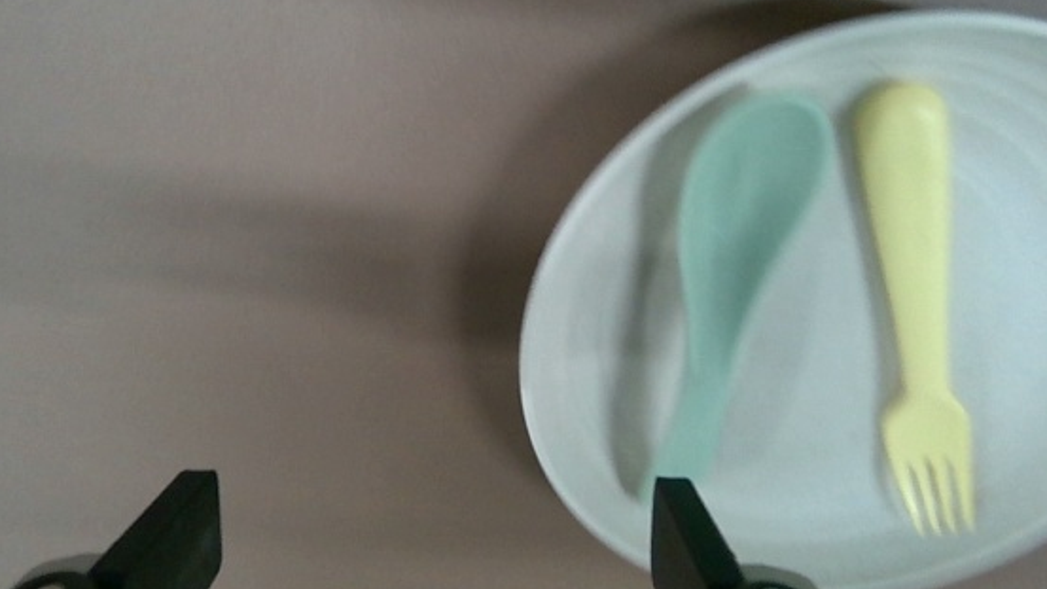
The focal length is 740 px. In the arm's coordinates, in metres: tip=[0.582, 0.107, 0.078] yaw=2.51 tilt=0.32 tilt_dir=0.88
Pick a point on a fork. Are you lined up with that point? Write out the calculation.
Fork: at (900, 118)
Spot straight below the gripper: (455, 326)
Gap right in the image ≈ 0.127 m
Gap up in the image ≈ 0.070 m
Image right, in the arm's axes = (cos(yaw), sin(yaw)) = (cos(2.51), sin(2.51)) = (-0.807, 0.590)
Image up, in the arm's axes = (-sin(yaw), cos(yaw)) = (-0.590, -0.807)
Move = gap right × image right + gap up × image up = 0.127 × (-0.807, 0.590) + 0.070 × (-0.590, -0.807) = (-0.144, 0.018) m
Goal = tip + move = (0.582, 0.107) + (-0.144, 0.018) = (0.438, 0.125) m
Length of the move = √((-0.144)² + 0.018²) = 0.145 m
Lined up (within 0.02 m)? 0.145 ≥ 0.02, so no
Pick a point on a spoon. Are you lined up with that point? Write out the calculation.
Spoon: at (756, 171)
Spot straight below the gripper: (455, 326)
Gap right in the image ≈ 0.088 m
Gap up in the image ≈ 0.056 m
Image right, in the arm's axes = (cos(yaw), sin(yaw)) = (cos(2.51), sin(2.51)) = (-0.807, 0.590)
Image up, in the arm's axes = (-sin(yaw), cos(yaw)) = (-0.590, -0.807)
Move = gap right × image right + gap up × image up = 0.088 × (-0.807, 0.590) + 0.056 × (-0.590, -0.807) = (-0.104, 0.007) m
Goal = tip + move = (0.582, 0.107) + (-0.104, 0.007) = (0.478, 0.114) m
Length of the move = √((-0.104)² + 0.007²) = 0.104 m
Lined up (within 0.02 m)? 0.104 ≥ 0.02, so no
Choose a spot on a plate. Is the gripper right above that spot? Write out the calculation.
Plate: at (799, 489)
Spot straight below the gripper: (455, 326)
Gap right in the image ≈ 0.123 m
Gap up in the image ≈ -0.070 m
Image right, in the arm's axes = (cos(yaw), sin(yaw)) = (cos(2.51), sin(2.51)) = (-0.807, 0.590)
Image up, in the arm's axes = (-sin(yaw), cos(yaw)) = (-0.590, -0.807)
Move = gap right × image right + gap up × image up = 0.123 × (-0.807, 0.590) + (-0.070) × (-0.590, -0.807) = (-0.058, 0.129) m
Goal = tip + move = (0.582, 0.107) + (-0.058, 0.129) = (0.524, 0.236) m
Length of the move = √((-0.058)² + 0.129²) = 0.141 m
Lined up (within 0.02 m)? 0.141 ≥ 0.02, so no
